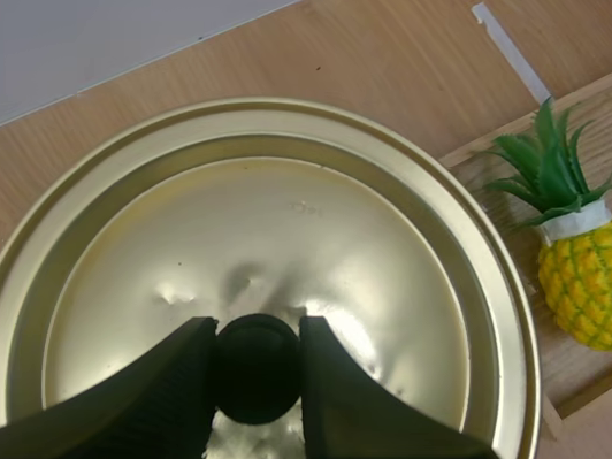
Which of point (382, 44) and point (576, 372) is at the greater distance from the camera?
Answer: point (382, 44)
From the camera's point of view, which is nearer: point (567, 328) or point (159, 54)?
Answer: point (567, 328)
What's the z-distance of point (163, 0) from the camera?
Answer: roughly 27 cm
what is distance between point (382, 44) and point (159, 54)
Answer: roughly 15 cm
